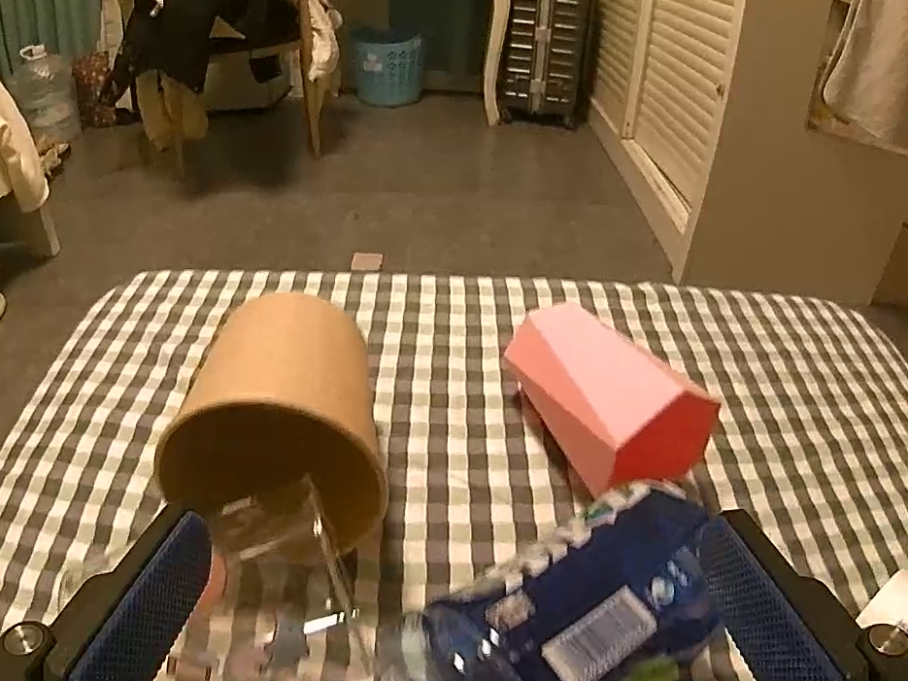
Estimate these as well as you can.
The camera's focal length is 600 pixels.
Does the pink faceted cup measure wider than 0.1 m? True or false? false
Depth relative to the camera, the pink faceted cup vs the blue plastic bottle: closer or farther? farther
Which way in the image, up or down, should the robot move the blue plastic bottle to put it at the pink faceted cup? up
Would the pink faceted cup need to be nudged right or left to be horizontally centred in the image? left
